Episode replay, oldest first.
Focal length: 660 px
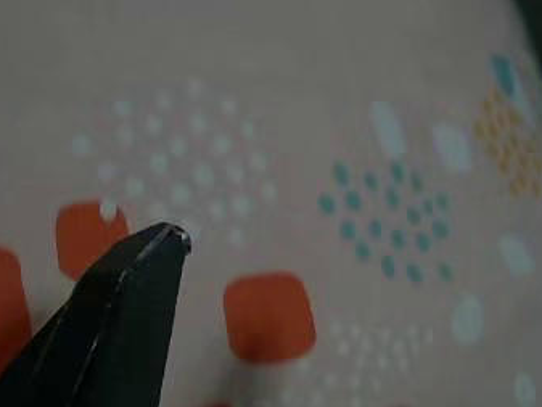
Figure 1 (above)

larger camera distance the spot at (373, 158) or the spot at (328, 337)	spot at (373, 158)
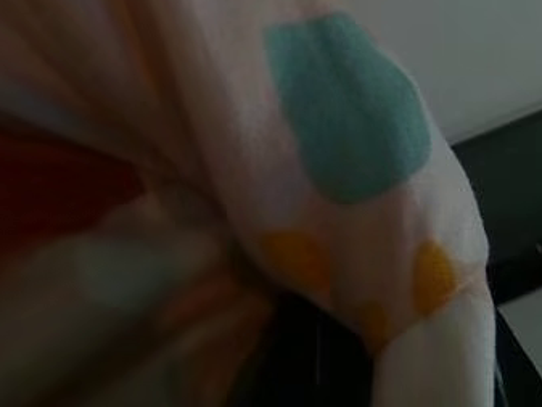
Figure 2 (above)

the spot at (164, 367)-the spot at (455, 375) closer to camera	spot at (455, 375)
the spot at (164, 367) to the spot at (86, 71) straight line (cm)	3.8
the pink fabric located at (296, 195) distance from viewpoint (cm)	7.5
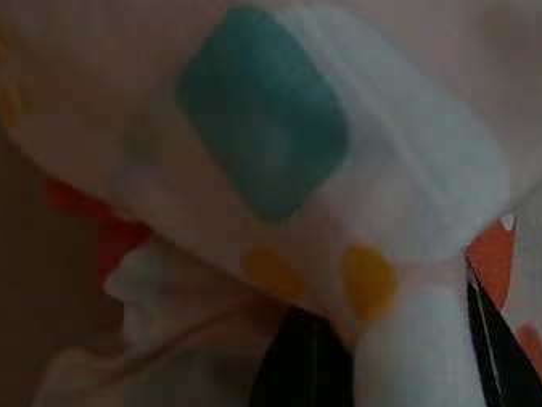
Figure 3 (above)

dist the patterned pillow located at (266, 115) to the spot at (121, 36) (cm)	2.3
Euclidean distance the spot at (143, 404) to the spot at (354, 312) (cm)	5.6
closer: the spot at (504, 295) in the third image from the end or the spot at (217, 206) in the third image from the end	spot at (217, 206) in the third image from the end
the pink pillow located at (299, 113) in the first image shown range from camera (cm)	25.8
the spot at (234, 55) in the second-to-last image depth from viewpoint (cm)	7.4
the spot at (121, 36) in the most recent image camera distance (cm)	8.1
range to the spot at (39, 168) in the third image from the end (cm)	20.5
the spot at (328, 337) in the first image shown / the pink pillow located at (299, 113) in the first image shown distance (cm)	8.8
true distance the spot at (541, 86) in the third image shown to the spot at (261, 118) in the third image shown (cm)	5.5
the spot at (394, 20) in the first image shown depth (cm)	31.4
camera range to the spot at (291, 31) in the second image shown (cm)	7.3
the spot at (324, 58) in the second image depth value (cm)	7.0
